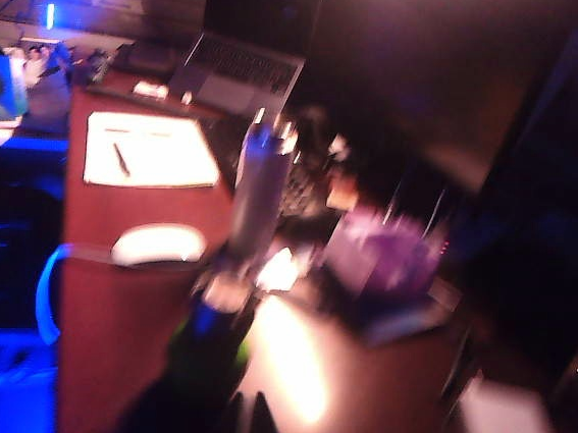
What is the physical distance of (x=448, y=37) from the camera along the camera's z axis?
744 mm

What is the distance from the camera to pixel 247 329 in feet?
1.376

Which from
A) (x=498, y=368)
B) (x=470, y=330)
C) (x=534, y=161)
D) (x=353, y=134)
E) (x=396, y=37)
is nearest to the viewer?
(x=498, y=368)

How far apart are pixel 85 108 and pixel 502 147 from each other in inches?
33.27

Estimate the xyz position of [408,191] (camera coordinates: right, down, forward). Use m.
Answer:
(0.238, -0.051, 0.923)

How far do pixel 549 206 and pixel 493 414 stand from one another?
0.770m

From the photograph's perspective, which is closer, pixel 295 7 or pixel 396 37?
pixel 396 37

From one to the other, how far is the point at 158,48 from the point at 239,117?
0.534 meters

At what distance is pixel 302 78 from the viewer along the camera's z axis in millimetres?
1216

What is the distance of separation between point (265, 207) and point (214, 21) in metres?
0.843

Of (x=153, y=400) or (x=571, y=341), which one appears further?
(x=571, y=341)

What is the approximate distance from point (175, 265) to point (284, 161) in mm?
201

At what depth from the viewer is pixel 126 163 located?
83.6 centimetres

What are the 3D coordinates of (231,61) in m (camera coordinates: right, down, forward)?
(-0.152, -0.413, 1.243)

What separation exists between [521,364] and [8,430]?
1.199 m

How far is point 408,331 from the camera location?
59.3cm

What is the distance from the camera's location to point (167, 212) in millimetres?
733

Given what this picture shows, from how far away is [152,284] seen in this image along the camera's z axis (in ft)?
1.898

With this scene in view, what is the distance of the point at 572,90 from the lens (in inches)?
44.77

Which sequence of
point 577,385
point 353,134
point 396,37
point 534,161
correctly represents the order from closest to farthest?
1. point 577,385
2. point 396,37
3. point 353,134
4. point 534,161

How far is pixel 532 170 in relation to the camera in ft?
4.107

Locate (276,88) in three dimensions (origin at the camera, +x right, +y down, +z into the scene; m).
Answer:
(-0.032, -0.332, 1.203)

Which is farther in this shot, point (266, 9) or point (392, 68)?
point (266, 9)
